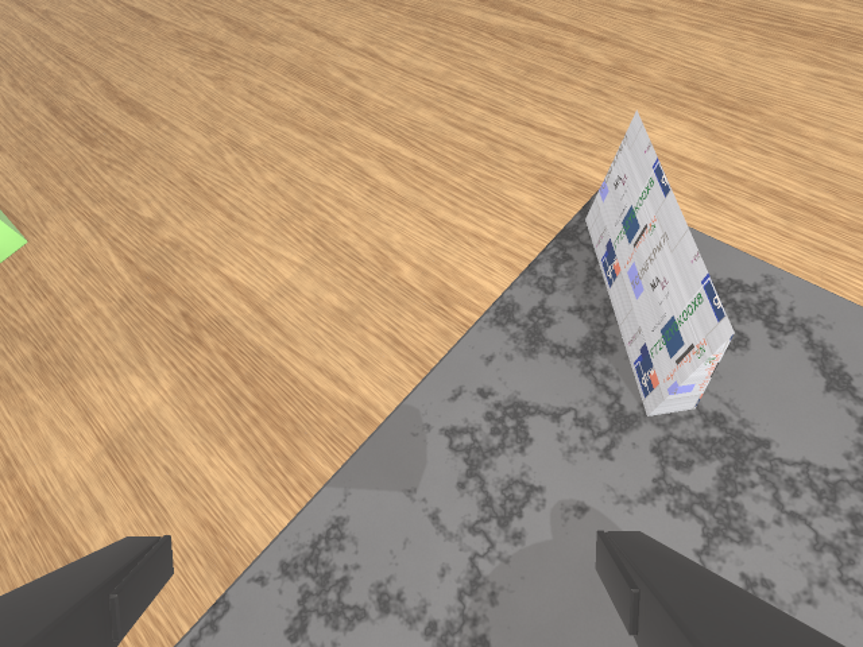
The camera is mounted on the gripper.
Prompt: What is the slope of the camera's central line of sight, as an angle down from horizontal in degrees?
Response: 57°

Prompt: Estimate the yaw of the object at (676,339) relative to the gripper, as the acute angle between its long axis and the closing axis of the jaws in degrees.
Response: 85°

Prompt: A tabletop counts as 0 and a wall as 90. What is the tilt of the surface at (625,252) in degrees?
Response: 73°

